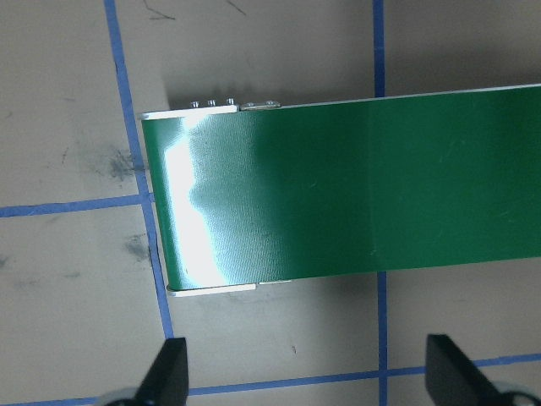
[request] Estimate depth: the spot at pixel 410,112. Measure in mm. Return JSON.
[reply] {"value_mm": 324}
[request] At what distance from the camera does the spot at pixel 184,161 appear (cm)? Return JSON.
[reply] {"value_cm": 32.7}
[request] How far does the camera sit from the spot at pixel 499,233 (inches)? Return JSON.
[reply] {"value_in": 13.9}
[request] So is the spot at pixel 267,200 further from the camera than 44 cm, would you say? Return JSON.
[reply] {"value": false}
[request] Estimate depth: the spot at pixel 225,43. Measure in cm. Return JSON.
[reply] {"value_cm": 36.4}
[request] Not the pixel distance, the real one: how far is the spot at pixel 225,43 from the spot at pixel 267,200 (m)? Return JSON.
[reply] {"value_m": 0.154}
